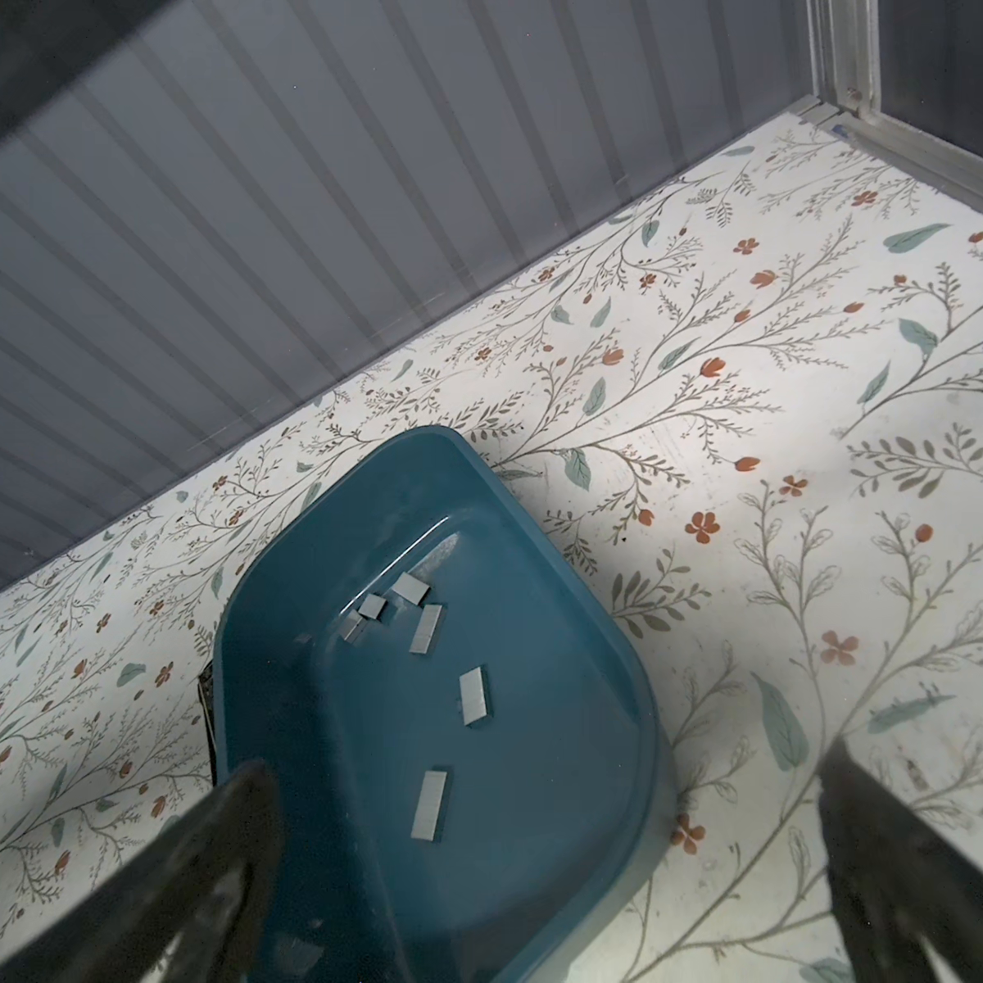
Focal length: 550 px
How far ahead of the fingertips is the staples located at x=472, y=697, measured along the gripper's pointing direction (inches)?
Roughly 5.2 in.

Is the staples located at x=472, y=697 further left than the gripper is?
Yes.

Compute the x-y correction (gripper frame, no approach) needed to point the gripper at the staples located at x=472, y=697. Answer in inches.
Left: 1.4 in, then down: 4.8 in.

